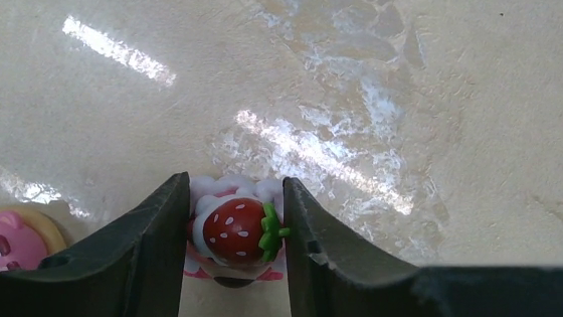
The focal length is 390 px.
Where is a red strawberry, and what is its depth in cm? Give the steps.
Position in the image: (232, 230)
Endpoints: (233, 198), (233, 264)
Apparent size = 264 - 198 = 66 px
True size ≈ 2.0 cm
Depth = focal length × true size / apparent size = 390 × 2.0 / 66 = 11.8 cm
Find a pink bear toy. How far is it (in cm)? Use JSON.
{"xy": [0, 245], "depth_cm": 14.3}
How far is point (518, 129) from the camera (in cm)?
20.4
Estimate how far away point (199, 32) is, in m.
0.192
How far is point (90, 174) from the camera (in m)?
0.181
